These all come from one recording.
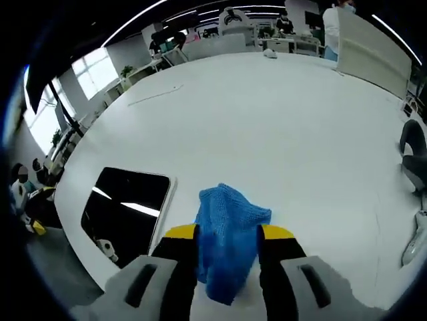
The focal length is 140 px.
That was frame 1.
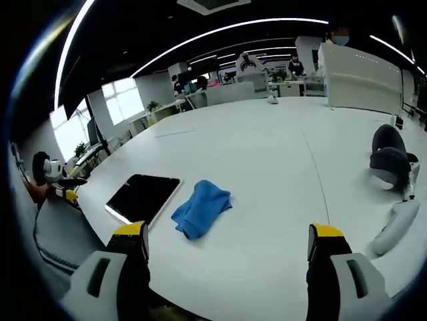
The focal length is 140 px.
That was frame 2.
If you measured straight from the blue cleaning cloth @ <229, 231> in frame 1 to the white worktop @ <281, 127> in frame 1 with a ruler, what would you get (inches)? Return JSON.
{"value_in": 7.2}
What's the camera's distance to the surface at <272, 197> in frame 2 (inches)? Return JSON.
{"value_in": 8.7}
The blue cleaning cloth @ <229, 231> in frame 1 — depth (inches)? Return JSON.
{"value_in": 4.4}
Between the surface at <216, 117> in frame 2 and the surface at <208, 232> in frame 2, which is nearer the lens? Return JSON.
{"value": "surface at <208, 232> in frame 2"}
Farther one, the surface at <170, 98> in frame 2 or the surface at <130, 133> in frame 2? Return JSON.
{"value": "surface at <170, 98> in frame 2"}
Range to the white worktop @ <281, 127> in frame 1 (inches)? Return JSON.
{"value_in": 8.4}
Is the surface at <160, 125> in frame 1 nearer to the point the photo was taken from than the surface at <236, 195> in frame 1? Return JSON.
{"value": false}
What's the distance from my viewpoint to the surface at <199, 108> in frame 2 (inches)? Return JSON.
{"value_in": 85.0}
